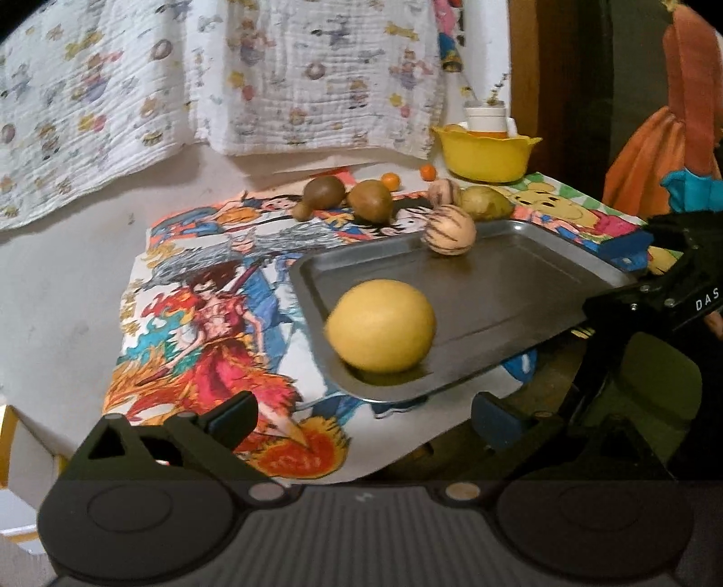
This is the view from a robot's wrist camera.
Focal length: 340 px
> Which way sideways should the steel tray at x=518, y=290 move so that it sits halfway across the photo horizontally?
A. left
B. right
A.
> Is the gripper opening of 0.03m too narrow to fit around the yellow-green fruit at x=380, y=327?
A. No
B. Yes
B.
> Tell me whether the striped fruit at x=450, y=233 has to head closer to the camera or farther from the camera to reach the yellow bowl at x=488, y=160.
A. closer
B. farther
B.
> Which way, closer to the camera or farther from it, must the steel tray at x=518, y=290 be carried to arrive at the yellow bowl at x=488, y=160?
A. closer
B. farther
B.
> Does the yellow bowl at x=488, y=160 have to move farther from or closer to the camera to get to the yellow-green fruit at x=380, y=327?
A. closer
B. farther
A.
> The yellow-green fruit at x=380, y=327 is the goal: which vertical direction on screen gets the striped fruit at x=450, y=233 there?
A. down
B. up
A.
